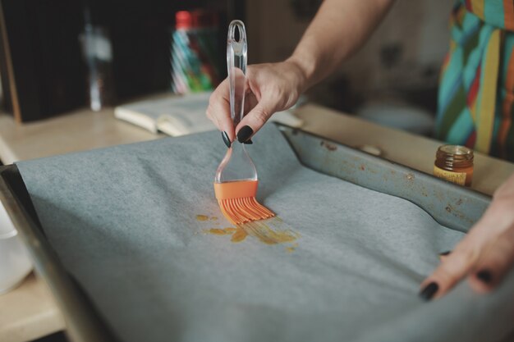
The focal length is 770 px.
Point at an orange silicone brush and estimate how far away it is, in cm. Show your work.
Position in the image: (237, 157)
Edge pixels: (236, 20), (239, 222)
Size in pixels = √((239 − 236)² + (222 − 20)²) = 202 px
True size ≈ 20.9 cm
Distance from the camera = focal length × true size / size in pixels = 770 × 20.9 / 202 = 79.7 cm
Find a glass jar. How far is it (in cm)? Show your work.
Position in the image: (454, 164)
Edge pixels: (438, 149), (471, 180)
Size in pixels = √((471 − 438)² + (180 − 149)²) = 45 px
True size ≈ 4.7 cm
Distance from the camera = focal length × true size / size in pixels = 770 × 4.7 / 45 = 80.4 cm
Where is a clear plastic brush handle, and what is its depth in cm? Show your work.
Position in the image: (237, 91)
Edge pixels: (236, 180), (237, 20)
Size in pixels = √((237 − 236)² + (180 − 20)²) = 160 px
True size ≈ 16.6 cm
Distance from the camera = focal length × true size / size in pixels = 770 × 16.6 / 160 = 79.9 cm
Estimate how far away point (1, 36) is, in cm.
108.8
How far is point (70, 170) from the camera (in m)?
0.78
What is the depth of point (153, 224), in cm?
74.8
